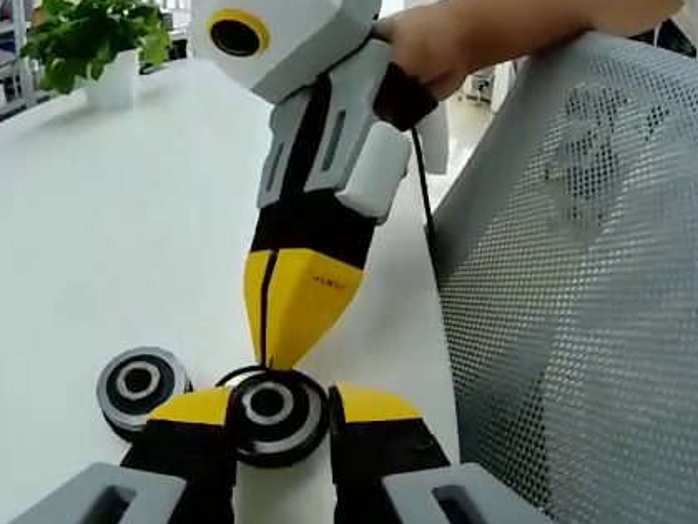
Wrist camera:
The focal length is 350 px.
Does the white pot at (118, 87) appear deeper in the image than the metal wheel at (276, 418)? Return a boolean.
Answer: true
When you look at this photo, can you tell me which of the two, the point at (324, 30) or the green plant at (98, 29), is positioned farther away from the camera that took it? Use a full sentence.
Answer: Of the point at (324, 30) and the green plant at (98, 29), the one sitting further away is the green plant at (98, 29).
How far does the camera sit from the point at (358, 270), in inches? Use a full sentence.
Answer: The point at (358, 270) appears at a camera distance of 5.1 in.
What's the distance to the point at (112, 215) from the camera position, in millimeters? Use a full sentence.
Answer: The distance from the camera to the point at (112, 215) is 253 mm.
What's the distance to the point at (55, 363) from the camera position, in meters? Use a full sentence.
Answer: The estimated depth of the point at (55, 363) from the camera is 0.135 m.
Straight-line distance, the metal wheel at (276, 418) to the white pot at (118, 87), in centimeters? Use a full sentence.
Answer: Between the metal wheel at (276, 418) and the white pot at (118, 87), the distance is 77.6 cm.
